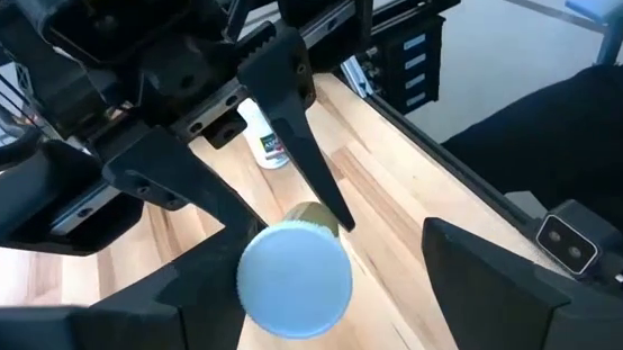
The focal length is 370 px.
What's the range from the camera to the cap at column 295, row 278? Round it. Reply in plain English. The cap at column 295, row 278 sits 3 inches from the camera.
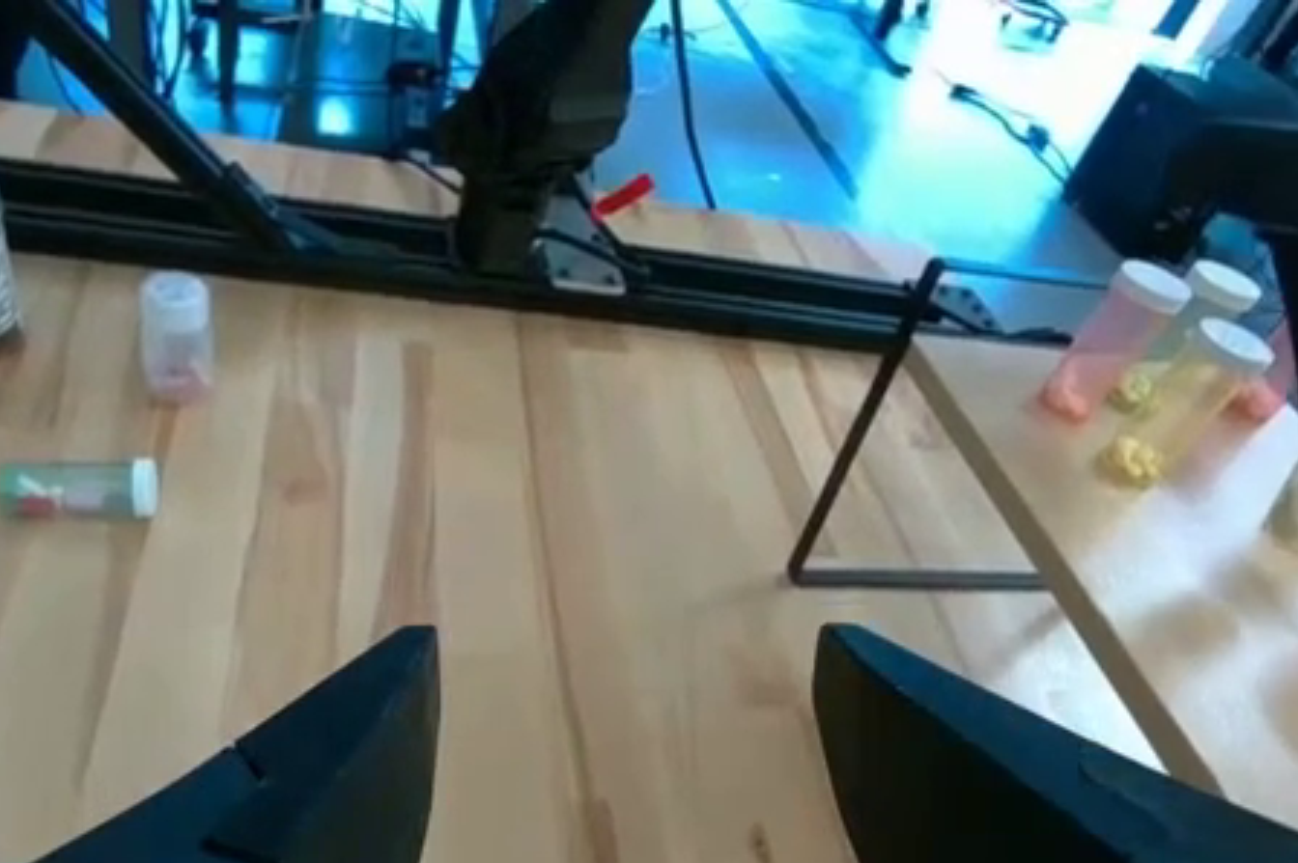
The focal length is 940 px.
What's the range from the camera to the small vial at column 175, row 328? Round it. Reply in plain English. The small vial at column 175, row 328 sits 18 inches from the camera.
